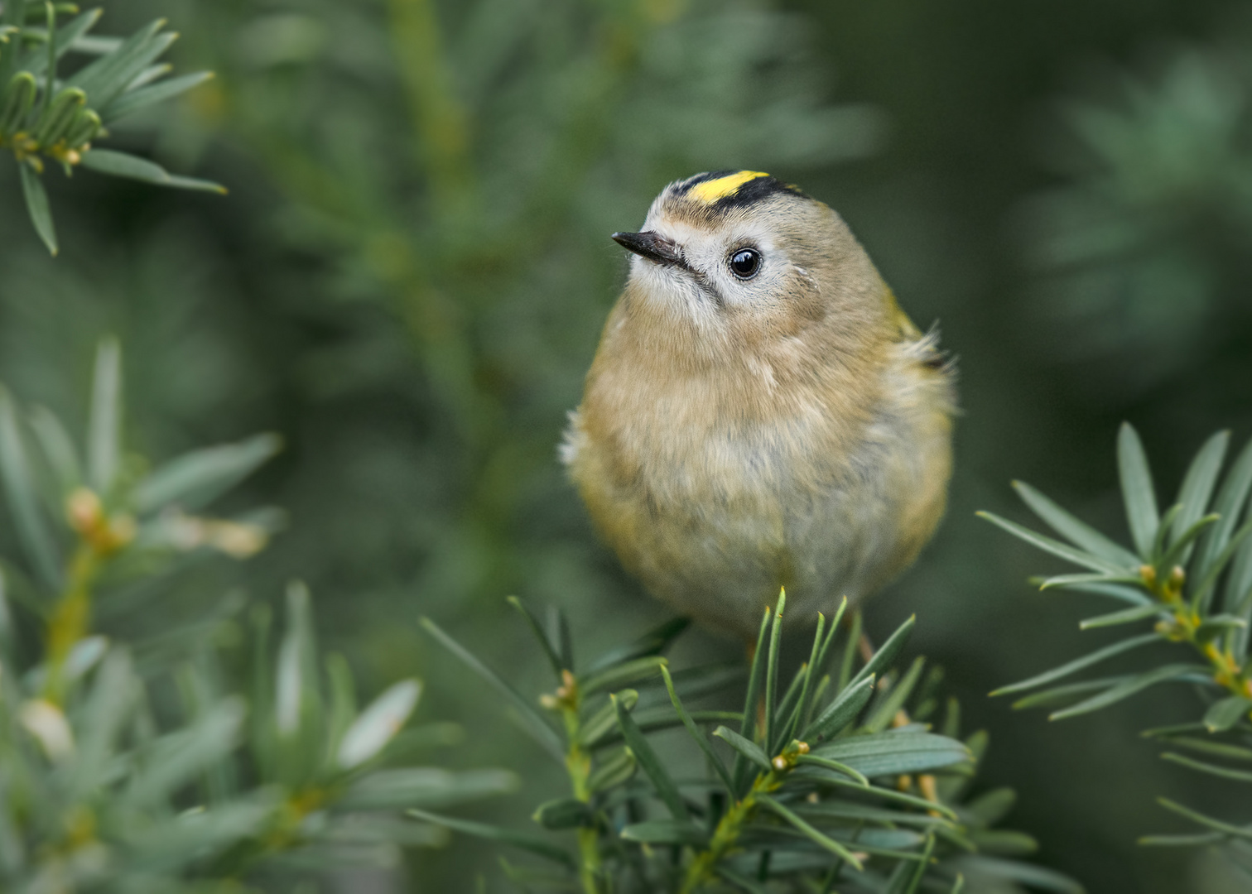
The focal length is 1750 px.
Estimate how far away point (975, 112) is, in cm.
26.5
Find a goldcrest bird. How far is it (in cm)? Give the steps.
Pixel: (760, 410)
Edge pixels: (723, 170), (790, 622)
Apparent size = sqrt((790 - 723)**2 + (622 - 170)**2) = 457 px
Real size ~ 6.0 cm
Distance from the camera = focal length * real size / apparent size = 1750 * 6.0 / 457 = 23.0 cm
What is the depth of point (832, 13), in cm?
27.5
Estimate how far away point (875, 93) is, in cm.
27.5
